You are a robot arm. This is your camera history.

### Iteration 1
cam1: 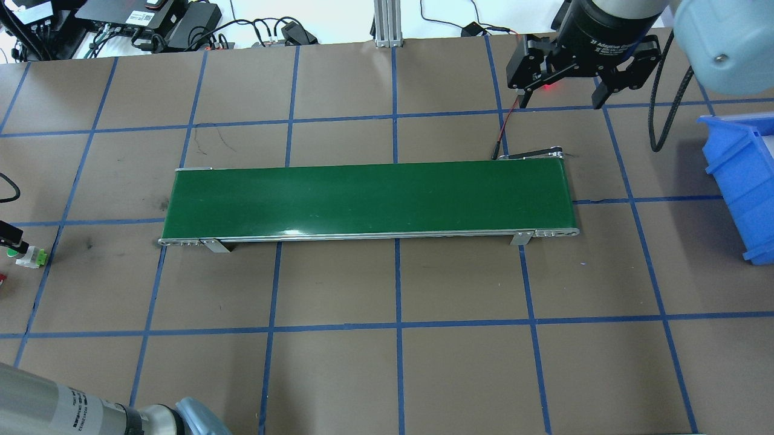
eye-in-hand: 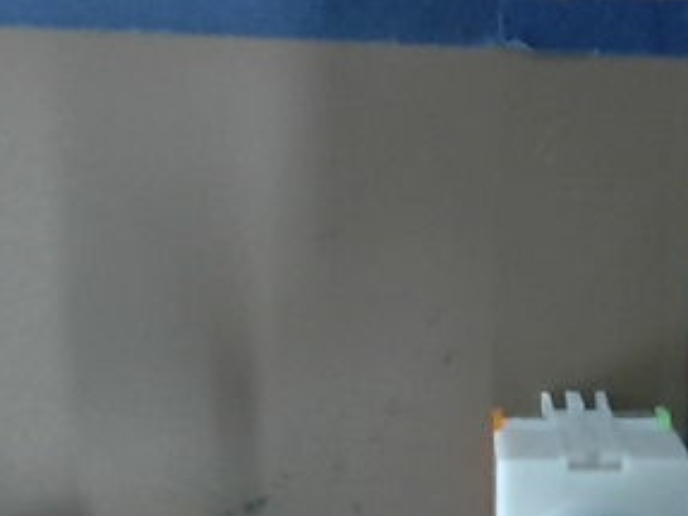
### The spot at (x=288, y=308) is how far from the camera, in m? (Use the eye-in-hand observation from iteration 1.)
0.200

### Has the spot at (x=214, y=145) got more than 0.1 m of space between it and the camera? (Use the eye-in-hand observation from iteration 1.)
yep


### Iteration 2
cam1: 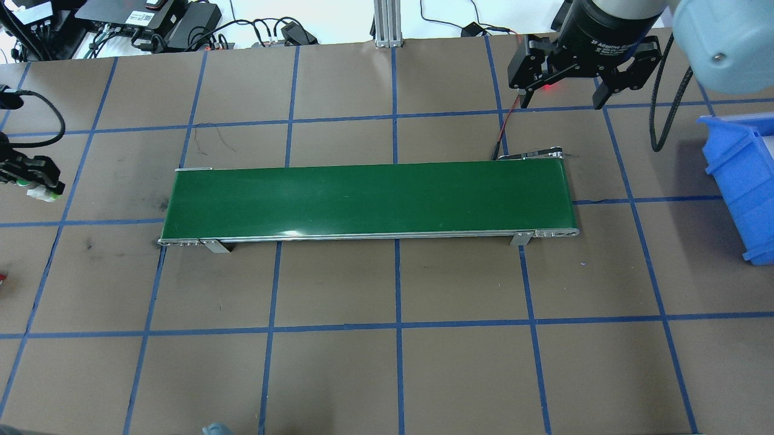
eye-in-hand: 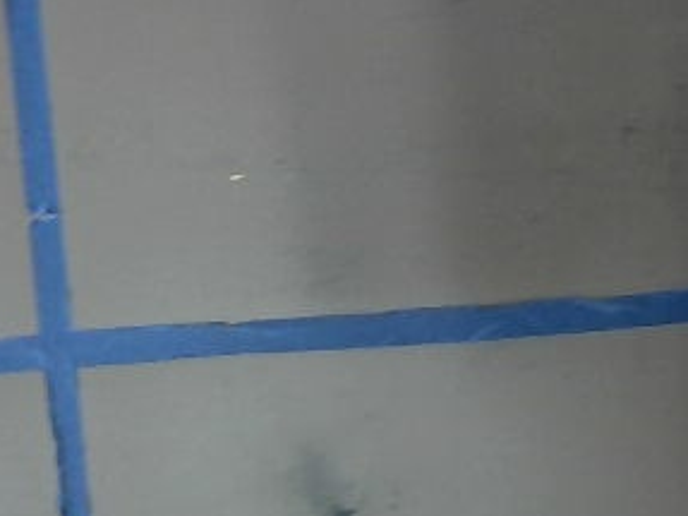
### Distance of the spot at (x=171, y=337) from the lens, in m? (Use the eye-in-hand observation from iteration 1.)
0.203

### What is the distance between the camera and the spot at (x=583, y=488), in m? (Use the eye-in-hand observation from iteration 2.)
0.326

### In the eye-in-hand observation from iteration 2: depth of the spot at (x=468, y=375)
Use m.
0.326

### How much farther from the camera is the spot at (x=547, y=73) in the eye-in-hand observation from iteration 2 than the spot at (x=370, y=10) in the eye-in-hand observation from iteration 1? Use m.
0.127

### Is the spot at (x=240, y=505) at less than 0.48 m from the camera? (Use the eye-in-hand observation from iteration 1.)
yep

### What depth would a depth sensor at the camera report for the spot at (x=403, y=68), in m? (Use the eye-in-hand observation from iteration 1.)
0.190

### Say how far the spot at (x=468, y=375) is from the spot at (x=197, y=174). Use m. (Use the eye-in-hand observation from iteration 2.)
0.099

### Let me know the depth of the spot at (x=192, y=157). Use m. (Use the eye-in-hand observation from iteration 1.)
0.196

